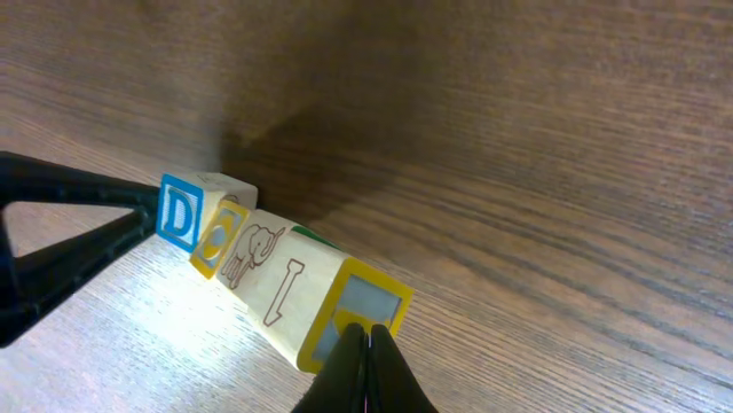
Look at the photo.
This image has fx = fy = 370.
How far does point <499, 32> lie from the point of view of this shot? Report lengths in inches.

5.2in

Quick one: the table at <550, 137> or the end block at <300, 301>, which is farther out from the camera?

the table

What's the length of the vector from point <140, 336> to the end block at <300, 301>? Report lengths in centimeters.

19.0cm

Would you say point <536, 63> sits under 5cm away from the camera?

no

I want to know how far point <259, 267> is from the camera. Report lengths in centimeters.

11.1cm

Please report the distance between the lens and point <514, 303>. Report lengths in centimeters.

14.0cm

